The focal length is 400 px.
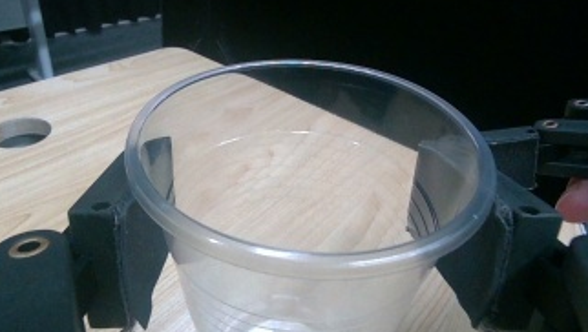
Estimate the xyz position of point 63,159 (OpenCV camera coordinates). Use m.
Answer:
(-0.185, -0.005, 0.301)

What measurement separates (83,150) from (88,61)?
175.0cm

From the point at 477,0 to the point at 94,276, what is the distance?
77.0cm

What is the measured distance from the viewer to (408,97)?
9.9 cm

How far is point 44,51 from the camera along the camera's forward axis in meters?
1.465

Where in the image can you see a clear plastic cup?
(309, 238)

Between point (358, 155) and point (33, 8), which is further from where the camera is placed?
point (33, 8)

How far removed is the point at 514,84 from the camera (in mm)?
700

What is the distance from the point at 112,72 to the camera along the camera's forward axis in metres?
0.437

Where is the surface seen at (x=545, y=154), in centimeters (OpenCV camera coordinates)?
(9.2, -0.5, 15.5)

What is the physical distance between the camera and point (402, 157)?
104mm

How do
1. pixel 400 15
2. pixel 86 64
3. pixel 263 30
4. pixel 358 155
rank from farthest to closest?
pixel 86 64
pixel 263 30
pixel 400 15
pixel 358 155

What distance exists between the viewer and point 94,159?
0.307 metres

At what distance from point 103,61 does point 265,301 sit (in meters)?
2.035

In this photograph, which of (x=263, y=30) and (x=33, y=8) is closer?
(x=263, y=30)

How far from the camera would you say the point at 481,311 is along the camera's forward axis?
0.083m

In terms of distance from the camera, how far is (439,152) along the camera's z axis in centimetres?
9.2

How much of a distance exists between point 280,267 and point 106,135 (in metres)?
0.326
